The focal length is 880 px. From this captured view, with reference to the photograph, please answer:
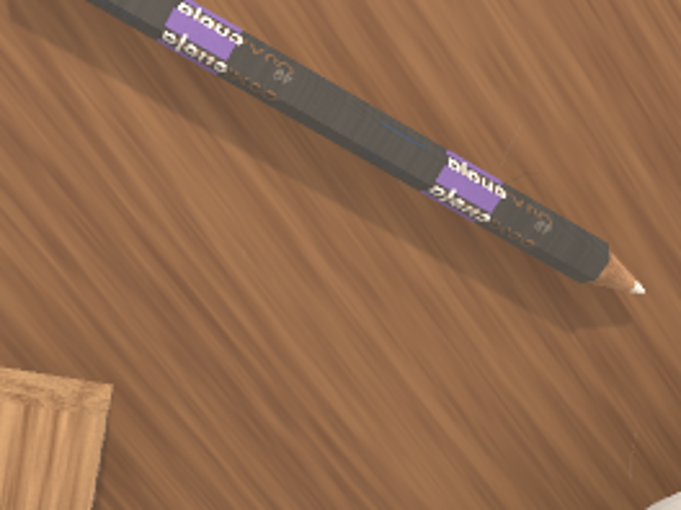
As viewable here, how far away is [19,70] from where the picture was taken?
16.9 centimetres

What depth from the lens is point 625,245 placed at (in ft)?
0.658

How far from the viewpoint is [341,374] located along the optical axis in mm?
200

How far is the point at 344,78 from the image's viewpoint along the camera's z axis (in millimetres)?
180

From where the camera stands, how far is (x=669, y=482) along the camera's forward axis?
0.221m

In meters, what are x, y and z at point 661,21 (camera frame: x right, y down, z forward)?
(0.064, -0.048, 0.186)

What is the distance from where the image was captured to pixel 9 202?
177mm

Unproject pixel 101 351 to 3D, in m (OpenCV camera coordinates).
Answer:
(-0.053, 0.021, 0.190)

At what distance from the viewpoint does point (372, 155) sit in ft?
0.581

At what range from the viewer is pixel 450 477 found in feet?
0.697
